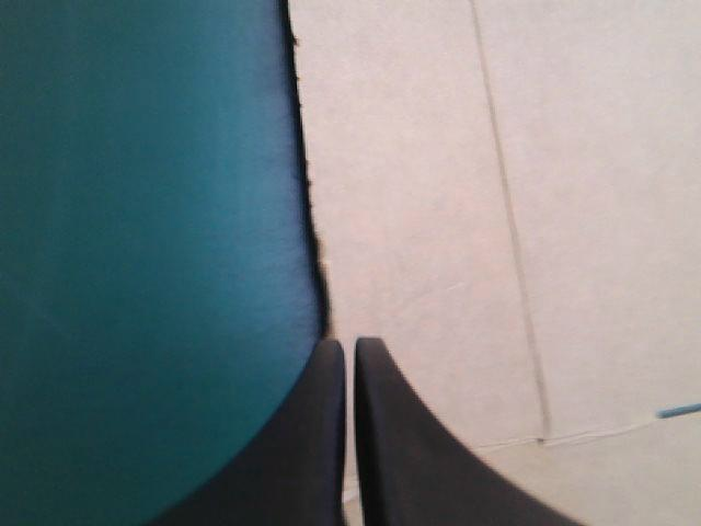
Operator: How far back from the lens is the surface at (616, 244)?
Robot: 28.0 cm
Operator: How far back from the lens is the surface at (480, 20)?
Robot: 29.4 cm
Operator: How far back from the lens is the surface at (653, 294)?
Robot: 27.9 cm
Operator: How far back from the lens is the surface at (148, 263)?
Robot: 24.0 cm
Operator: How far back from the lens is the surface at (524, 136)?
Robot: 28.3 cm
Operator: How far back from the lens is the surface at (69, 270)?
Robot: 23.5 cm
